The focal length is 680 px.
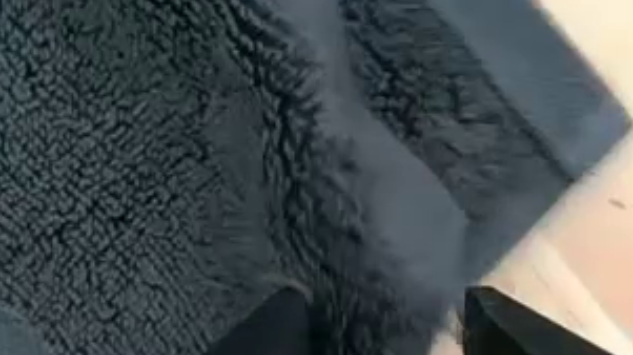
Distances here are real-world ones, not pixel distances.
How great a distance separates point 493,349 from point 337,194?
0.040 m

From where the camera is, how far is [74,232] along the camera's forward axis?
0.373ft

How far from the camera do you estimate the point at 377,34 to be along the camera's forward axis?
0.390 ft

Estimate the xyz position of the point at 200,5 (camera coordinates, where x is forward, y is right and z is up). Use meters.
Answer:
(0.113, -0.019, 0.028)

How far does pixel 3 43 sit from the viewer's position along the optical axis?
0.111m

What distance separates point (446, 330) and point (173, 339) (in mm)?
49

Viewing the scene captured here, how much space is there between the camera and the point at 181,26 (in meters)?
0.114

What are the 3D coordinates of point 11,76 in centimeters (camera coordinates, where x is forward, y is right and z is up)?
(11.2, -4.9, 1.6)

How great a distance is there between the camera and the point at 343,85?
117 mm

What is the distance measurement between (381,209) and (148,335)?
4.5 cm

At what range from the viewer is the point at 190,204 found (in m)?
0.115

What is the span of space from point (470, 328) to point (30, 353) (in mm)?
72

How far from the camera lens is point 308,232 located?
116 millimetres

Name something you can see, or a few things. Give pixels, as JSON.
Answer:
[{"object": "cloth", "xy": [373, 339]}]

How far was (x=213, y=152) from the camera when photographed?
115 mm
